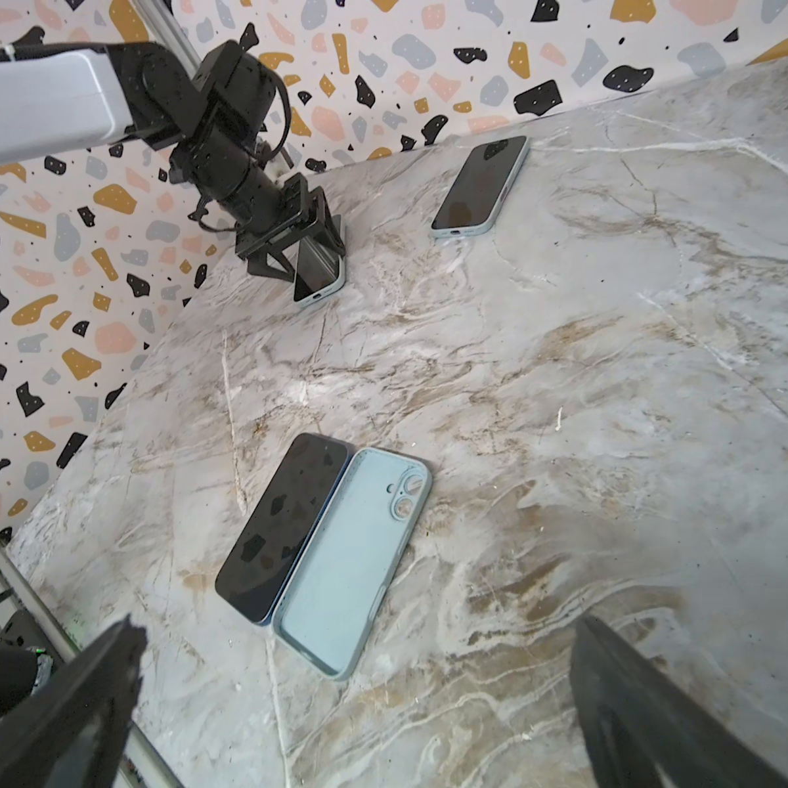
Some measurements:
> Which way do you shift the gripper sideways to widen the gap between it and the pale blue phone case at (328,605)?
right
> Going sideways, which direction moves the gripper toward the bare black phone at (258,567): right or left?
left
